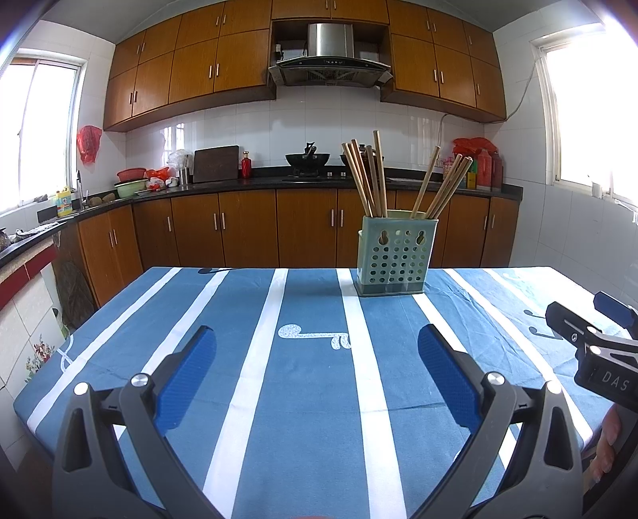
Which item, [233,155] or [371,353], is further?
[233,155]

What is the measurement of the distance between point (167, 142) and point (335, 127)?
1.585 meters

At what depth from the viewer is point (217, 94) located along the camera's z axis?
1.408 meters

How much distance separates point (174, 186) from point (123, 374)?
204.8 cm

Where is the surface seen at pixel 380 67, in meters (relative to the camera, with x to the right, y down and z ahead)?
(0.434, -1.342, 1.275)

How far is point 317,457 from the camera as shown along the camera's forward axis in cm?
16.2

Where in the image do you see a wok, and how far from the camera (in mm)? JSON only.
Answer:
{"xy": [307, 159], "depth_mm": 1550}

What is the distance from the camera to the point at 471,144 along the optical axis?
5.584 ft

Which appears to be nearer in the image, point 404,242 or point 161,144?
point 404,242

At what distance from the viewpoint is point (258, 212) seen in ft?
4.962

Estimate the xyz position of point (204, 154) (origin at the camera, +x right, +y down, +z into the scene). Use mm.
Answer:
(-988, -924, 1829)

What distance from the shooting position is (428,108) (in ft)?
5.701

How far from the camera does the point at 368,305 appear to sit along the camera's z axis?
0.409 m

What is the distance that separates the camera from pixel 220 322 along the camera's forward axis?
13.75 inches

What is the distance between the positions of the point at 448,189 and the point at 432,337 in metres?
0.334

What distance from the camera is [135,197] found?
149.7cm

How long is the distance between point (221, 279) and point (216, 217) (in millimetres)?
1173

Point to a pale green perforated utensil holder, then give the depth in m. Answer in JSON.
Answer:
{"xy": [394, 257], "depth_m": 0.412}

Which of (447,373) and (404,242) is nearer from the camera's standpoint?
(447,373)
